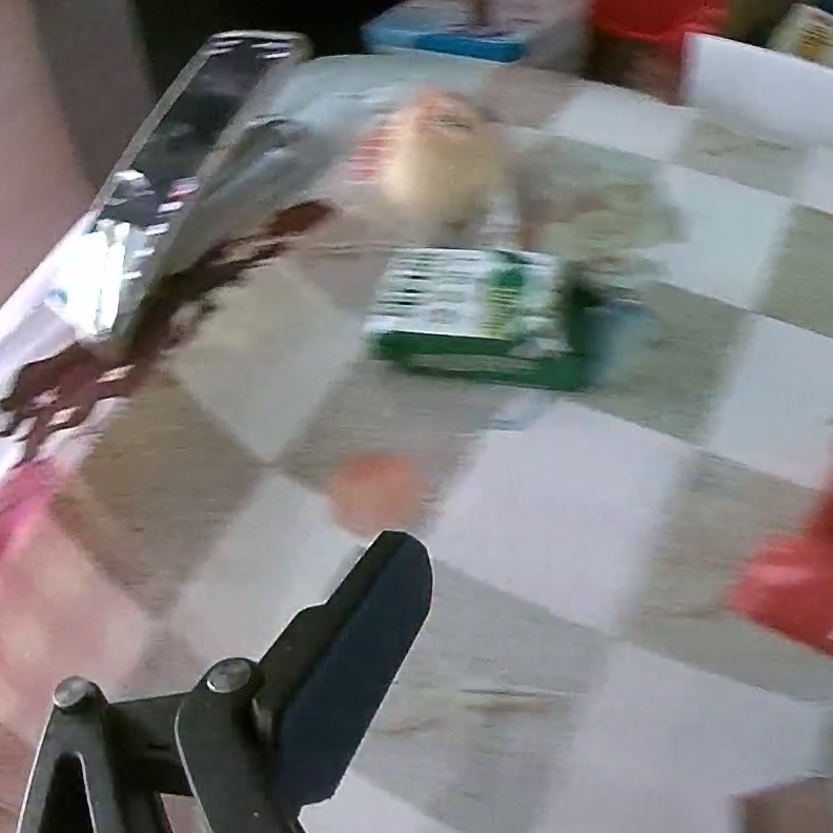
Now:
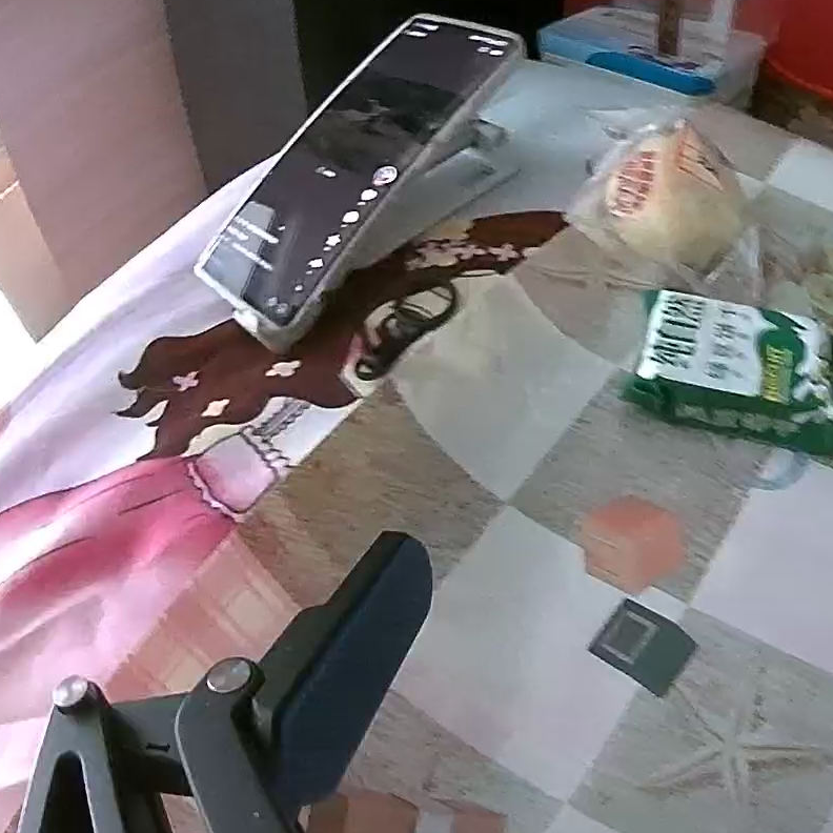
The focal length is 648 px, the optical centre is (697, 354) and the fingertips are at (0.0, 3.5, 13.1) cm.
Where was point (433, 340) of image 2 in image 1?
[208, 326]
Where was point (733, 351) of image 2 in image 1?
[459, 295]
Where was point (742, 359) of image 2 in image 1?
[467, 302]
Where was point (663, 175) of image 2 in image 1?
[404, 138]
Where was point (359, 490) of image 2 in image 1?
[145, 466]
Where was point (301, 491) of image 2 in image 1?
[96, 472]
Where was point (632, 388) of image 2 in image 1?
[377, 345]
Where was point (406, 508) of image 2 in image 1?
[187, 478]
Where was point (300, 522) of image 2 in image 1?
[97, 498]
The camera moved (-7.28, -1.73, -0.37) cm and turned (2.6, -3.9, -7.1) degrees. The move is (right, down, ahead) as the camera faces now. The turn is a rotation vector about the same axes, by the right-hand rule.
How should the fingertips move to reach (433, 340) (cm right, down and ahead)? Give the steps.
In image 1: (208, 326)
Lens distortion: too large to triangulate
Estimated depth: about 19.2 cm
Right of the camera: about -8.3 cm
Down from the camera: about -0.5 cm
From the fingertips = (right, down, depth) - fingertips = (-8.3, -0.5, 19.2) - (0.0, 3.5, 13.1) = (-8.3, -4.0, 6.1) cm
Is that point where the fingertips would close? no
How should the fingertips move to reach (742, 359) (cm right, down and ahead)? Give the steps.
In image 1: (467, 302)
Lens distortion: small
With the camera's turn undone = (467, 302) rotated by (-2.6, 3.9, 7.1) degrees = (522, 308)
Shift in x = 522 - 742 = -220 px
Pixels from centre = 522 - 697 = -175 px
Depth = (focal length * move right - pixels from centre * move ahead) / shift = (648 * (-7.28) - (-175) * (-0.37)) / (-220) = (-4717.44 - 64.75) / (-220) = -4782.19 / (-220) = 21.7 cm
Right of the camera = (x - centre x) * depth / focal length = (742 - 697) * 21.7 / 648 = 1.5 cm
Down from the camera = (y - centre y) * depth / focal length = (359 - 354) * 21.7 / 648 = 0.2 cm
From the fingertips = (right, down, depth) - fingertips = (1.5, 0.2, 21.7) - (0.0, 3.5, 13.1) = (1.5, -3.3, 8.6) cm
Is that point where the fingertips would close? no
